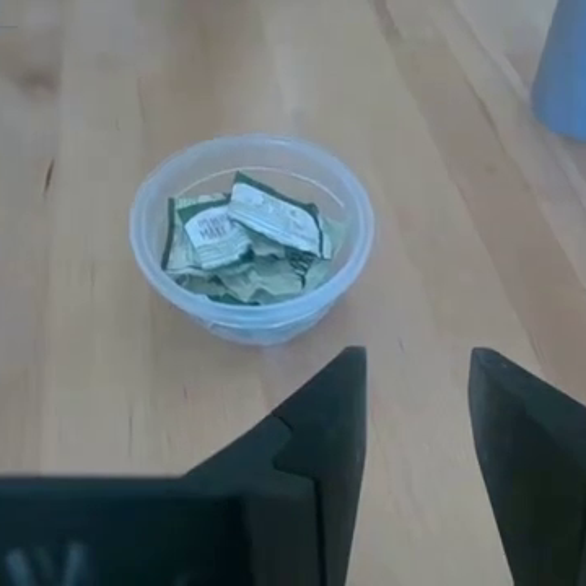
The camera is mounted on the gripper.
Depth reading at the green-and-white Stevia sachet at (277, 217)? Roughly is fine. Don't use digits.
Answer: twenty-five centimetres
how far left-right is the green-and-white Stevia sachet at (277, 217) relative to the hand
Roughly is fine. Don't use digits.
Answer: left by five centimetres
